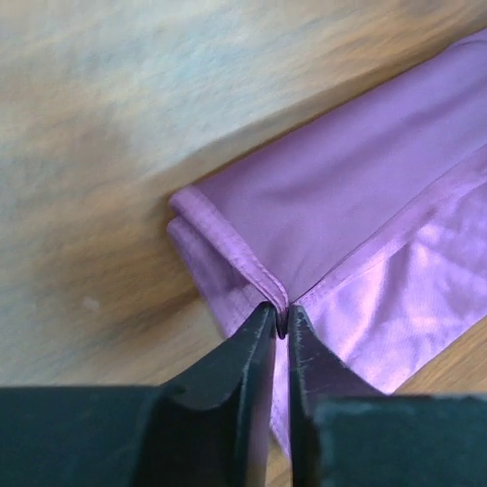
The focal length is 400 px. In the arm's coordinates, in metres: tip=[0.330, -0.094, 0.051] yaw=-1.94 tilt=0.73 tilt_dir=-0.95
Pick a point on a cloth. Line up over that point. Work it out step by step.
Cloth: at (404, 212)
Where the gripper would land: (269, 300)
Offset right in the picture ≈ 0.091 m
Offset up in the picture ≈ 0.026 m
Picture right, in the arm's axes = (cos(yaw), sin(yaw)) = (cos(-1.94), sin(-1.94)) = (-0.361, -0.933)
Picture up, in the arm's axes = (-sin(yaw), cos(yaw)) = (0.933, -0.361)
Move = offset right × picture right + offset up × picture up = 0.091 × (-0.361, -0.933) + 0.026 × (0.933, -0.361) = (-0.009, -0.094) m
Goal = tip + move = (0.330, -0.094) + (-0.009, -0.094) = (0.321, -0.188) m
Distance to move = √((-0.009)² + (-0.094)²) = 0.094 m
Already lined up (within 0.02 m)? 0.094 ≥ 0.02, so no
